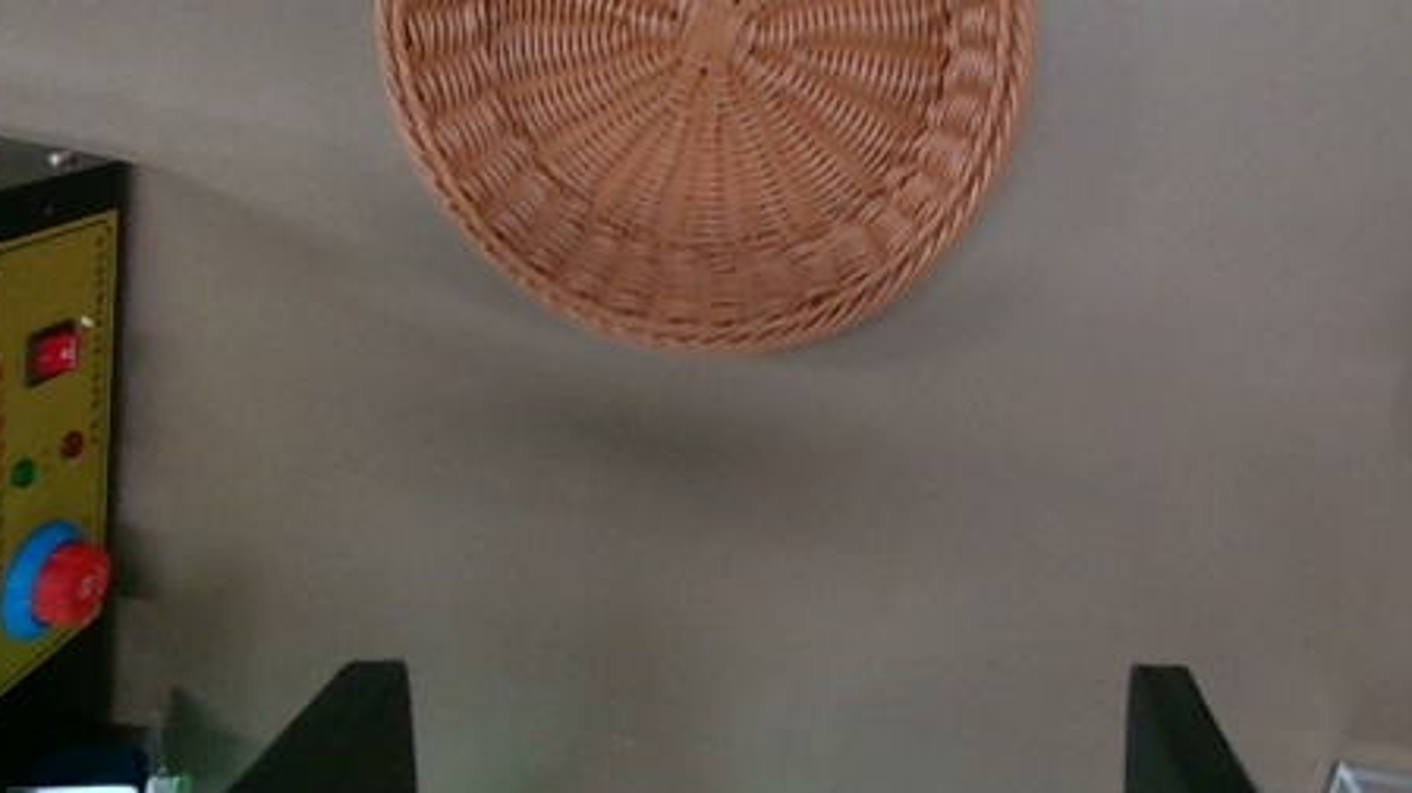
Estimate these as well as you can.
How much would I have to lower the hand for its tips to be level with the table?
46 cm.
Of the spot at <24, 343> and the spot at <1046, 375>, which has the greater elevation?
The spot at <24, 343>.
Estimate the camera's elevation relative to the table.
61 cm.
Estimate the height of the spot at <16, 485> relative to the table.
9 cm.
